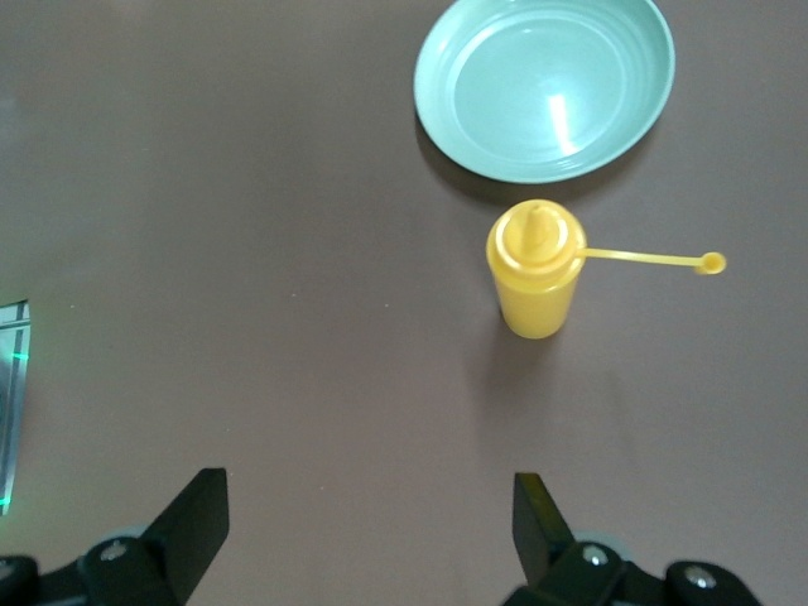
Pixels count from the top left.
Q: In the frame, is the plate seen at column 537, row 91 left or right of the gripper jaws?
A) right
B) left
A: A)
Q: Which way should someone move the yellow squeeze bottle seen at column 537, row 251 so it appears centred left-to-right in the photo, with the camera unchanged?
A) left
B) right
A: A)
Q: Tell me if the yellow squeeze bottle is up or down from the plate seen at column 537, row 91 in this photo.
A) up
B) down
A: B)
